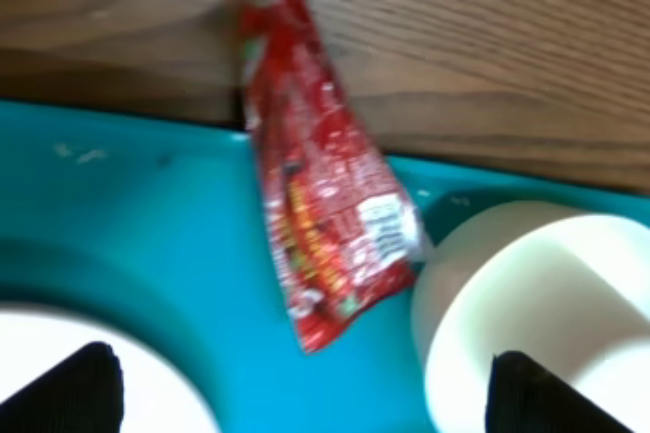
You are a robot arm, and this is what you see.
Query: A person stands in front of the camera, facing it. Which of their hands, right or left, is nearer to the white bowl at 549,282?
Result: left
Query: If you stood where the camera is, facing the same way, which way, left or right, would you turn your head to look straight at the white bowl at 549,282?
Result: right
